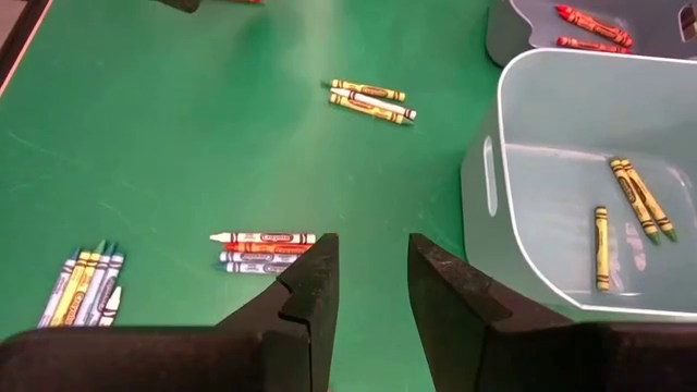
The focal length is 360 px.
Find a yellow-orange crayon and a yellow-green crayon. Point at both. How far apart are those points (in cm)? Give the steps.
Yellow-orange crayon: pixel (338, 99), depth ≈ 37.1 cm
Yellow-green crayon: pixel (601, 211), depth ≈ 33.8 cm
Gap in the image plane ≈ 28.0 cm
Depth gap = 37.1 − 33.8 = 3.3 cm
Distance = √(gap in the image plane² + depth gap²) = √(28.0² + 3.3²) = 28.2 cm
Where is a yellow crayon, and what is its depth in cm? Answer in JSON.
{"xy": [647, 197], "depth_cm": 34.6}
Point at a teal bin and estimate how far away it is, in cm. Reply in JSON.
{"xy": [591, 107], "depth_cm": 31.1}
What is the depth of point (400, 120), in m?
0.366
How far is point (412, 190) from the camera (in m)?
0.345
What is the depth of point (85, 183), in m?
0.326
